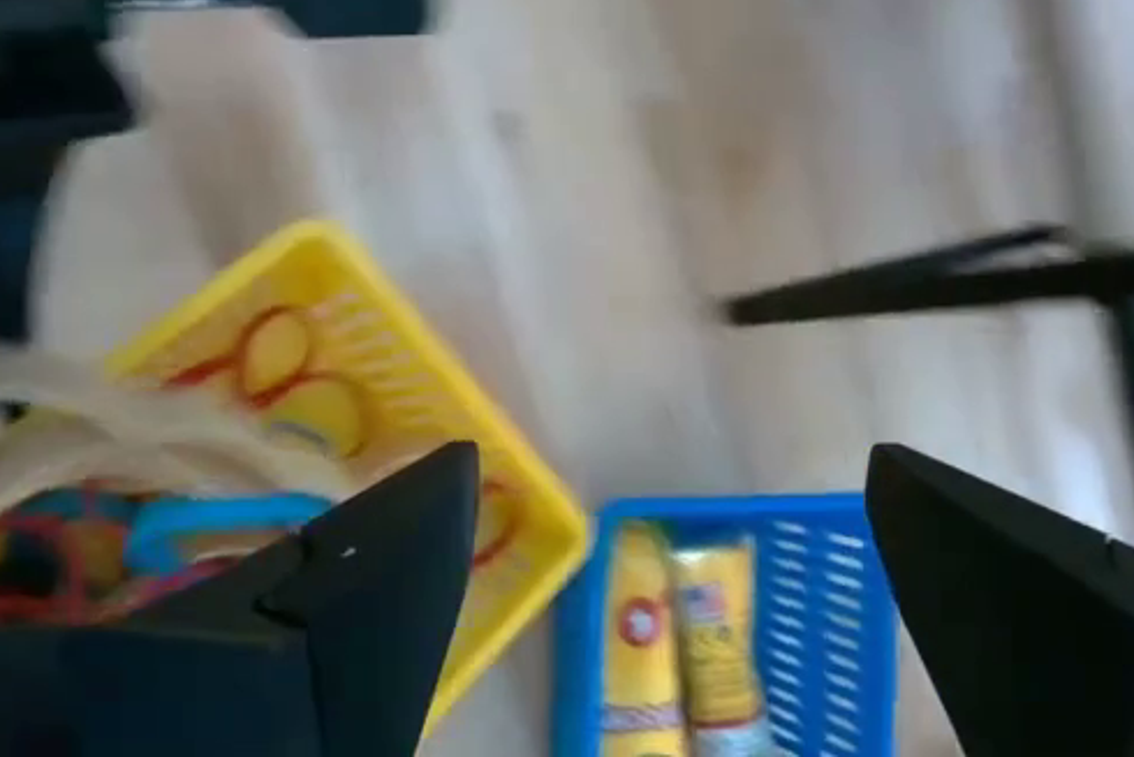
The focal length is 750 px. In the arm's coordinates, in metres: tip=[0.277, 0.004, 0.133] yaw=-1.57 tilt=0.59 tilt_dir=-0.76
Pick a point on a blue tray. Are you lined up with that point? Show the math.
Blue tray: at (804, 616)
Spot straight below the gripper: (445, 422)
Offset right in the picture ≈ 0.127 m
Offset up in the picture ≈ -0.072 m
Picture right, in the arm's axes = (cos(yaw), sin(yaw)) = (cos(-1.57), sin(-1.57)) = (0.001, -1.000)
Picture up, in the arm's axes = (-sin(yaw), cos(yaw)) = (1.000, 0.001)
Move = offset right * picture right + offset up * picture up = 0.127 * (0.001, -1.000) + (-0.072) * (1.000, 0.001) = (-0.072, -0.127) m
Goal = tip + move = (0.277, 0.004) + (-0.072, -0.127) = (0.205, -0.123) m
Distance to move = sqrt((-0.072)^2 + (-0.127)^2) = 0.146 m
Lined up (within 0.02 m)? 0.146 >= 0.02, so no
